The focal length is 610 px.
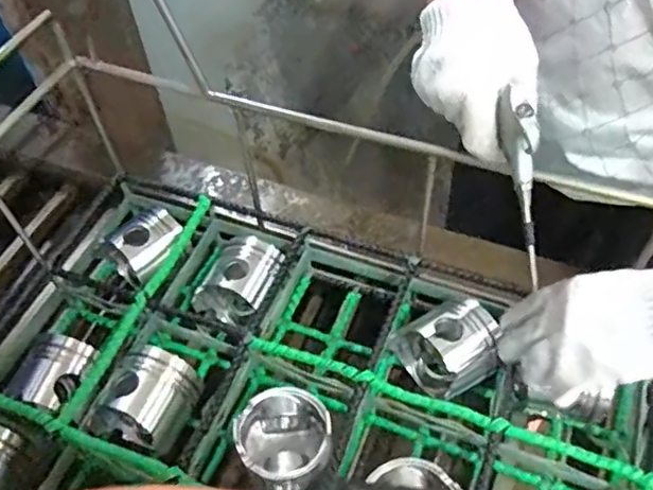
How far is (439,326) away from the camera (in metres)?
0.64

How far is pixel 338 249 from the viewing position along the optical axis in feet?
2.41

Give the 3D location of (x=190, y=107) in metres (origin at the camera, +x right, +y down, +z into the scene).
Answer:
(-0.275, -0.276, 1.232)

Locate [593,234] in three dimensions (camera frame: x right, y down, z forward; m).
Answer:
(0.304, -0.011, 0.708)

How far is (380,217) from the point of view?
2.628 feet

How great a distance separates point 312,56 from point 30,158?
0.56 m

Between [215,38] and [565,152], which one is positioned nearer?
[565,152]

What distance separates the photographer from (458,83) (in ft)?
1.65

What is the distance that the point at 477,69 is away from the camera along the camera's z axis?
1.614 ft

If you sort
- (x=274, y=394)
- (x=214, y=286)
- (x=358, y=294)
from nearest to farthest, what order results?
(x=274, y=394) < (x=214, y=286) < (x=358, y=294)

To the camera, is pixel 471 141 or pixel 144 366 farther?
pixel 144 366

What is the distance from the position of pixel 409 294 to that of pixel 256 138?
837mm

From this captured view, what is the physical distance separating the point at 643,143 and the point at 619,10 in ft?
0.44

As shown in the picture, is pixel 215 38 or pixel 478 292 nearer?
pixel 478 292

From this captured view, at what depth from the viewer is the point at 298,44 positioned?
47.43 inches

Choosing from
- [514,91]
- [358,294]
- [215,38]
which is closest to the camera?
[514,91]

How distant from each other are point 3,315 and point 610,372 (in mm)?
703

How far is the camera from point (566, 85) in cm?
59.3

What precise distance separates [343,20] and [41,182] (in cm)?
59.9

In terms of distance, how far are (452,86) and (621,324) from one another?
0.23m

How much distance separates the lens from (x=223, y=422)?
2.094ft

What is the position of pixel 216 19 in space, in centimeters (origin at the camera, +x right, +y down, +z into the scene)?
(-22.2, -45.3, 123.9)

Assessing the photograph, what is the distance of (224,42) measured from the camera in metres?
1.28
